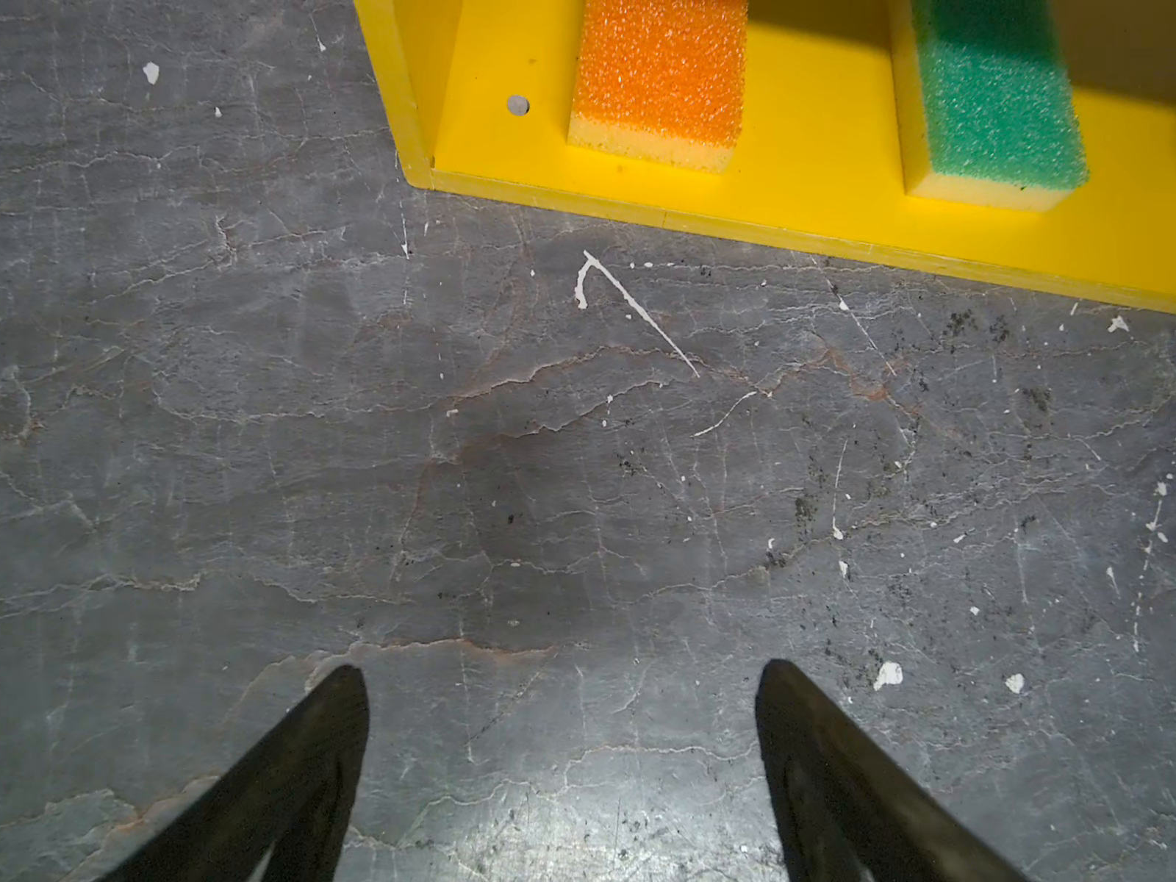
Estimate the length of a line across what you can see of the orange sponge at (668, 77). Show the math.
Real span: about 6.9 cm
Edge pixels: (577, 66), (742, 87)
Apparent span = sqrt((742 - 577)^2 + (87 - 66)^2) = 166 px
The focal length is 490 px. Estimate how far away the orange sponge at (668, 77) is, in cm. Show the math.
Distance from the camera = focal length * real span / apparent span = 490 * 6.9 / 166 = 20.4 cm
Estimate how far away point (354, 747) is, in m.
0.091
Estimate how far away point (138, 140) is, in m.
0.206
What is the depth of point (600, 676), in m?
0.176
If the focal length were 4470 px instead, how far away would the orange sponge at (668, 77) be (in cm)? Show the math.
Distance from the camera = focal length * real span / apparent span = 4470 * 6.9 / 166 = 185.8 cm
